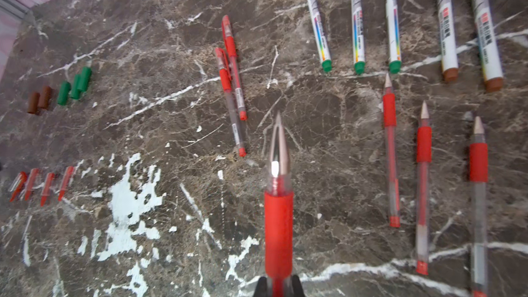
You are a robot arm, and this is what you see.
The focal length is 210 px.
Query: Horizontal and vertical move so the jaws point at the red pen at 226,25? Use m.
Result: 0.064 m to the left and 0.109 m up.
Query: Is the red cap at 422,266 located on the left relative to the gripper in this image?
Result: No.
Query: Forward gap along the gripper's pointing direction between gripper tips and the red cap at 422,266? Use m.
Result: 0.044 m or so.
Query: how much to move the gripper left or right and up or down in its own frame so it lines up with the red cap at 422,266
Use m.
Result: It's 0.117 m to the right and 0.059 m down.
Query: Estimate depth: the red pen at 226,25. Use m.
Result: It's roughly 0.281 m from the lens.
